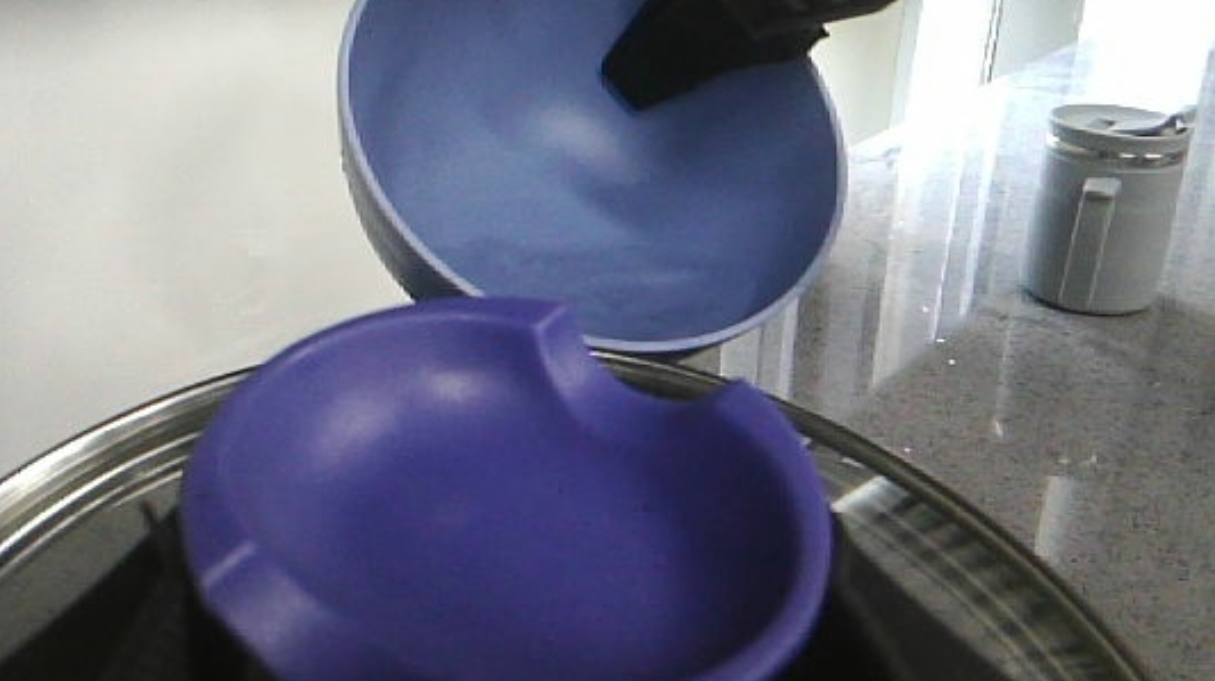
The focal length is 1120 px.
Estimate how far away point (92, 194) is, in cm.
50.0
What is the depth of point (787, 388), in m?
0.659
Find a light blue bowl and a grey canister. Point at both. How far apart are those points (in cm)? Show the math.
Light blue bowl: at (678, 219), depth: about 35.2 cm
Grey canister: at (1113, 158), depth: about 71.1 cm
Gap in the image plane: about 33.1 cm
Depth gap = 71.1 - 35.2 = 35.9 cm
Straight-line distance = sqrt(gap in the image plane^2 + depth gap^2) = sqrt(33.1^2 + 35.9^2) = 48.8 cm
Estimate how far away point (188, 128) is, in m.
0.527
